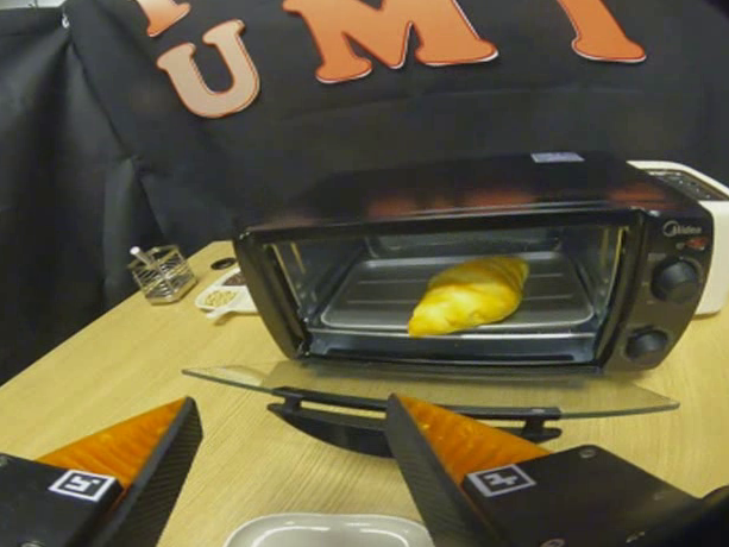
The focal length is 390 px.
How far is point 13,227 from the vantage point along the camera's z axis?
0.620 meters

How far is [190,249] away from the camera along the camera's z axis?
104.6 cm

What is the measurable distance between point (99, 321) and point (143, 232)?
46.6 centimetres

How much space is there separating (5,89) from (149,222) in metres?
0.627

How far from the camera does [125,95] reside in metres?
0.796

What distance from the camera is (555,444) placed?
26.0 centimetres

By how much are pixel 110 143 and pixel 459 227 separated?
1023mm

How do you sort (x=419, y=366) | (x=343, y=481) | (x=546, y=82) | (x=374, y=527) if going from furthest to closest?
(x=546, y=82) > (x=419, y=366) > (x=343, y=481) > (x=374, y=527)

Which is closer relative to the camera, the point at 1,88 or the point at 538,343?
the point at 538,343

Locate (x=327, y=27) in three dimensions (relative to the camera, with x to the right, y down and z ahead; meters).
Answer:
(-0.045, -0.553, 0.620)

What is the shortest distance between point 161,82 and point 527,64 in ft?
2.756

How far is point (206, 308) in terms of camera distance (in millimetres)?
564

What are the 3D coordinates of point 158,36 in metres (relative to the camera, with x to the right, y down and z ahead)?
(-0.470, -0.683, 0.686)

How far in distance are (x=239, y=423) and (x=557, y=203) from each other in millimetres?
344

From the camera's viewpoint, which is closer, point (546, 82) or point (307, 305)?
point (307, 305)

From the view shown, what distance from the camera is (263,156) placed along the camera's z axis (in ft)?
2.766

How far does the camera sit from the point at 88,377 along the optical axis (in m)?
0.425

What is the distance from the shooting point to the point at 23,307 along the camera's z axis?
0.656 meters

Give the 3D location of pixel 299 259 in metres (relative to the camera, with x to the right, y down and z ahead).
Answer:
(-0.061, -0.015, 0.360)

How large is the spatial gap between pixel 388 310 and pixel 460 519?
296 mm

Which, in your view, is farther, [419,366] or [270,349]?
[270,349]

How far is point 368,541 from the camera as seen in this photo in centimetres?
20.1

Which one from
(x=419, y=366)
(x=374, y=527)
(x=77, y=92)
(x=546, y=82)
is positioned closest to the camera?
(x=374, y=527)
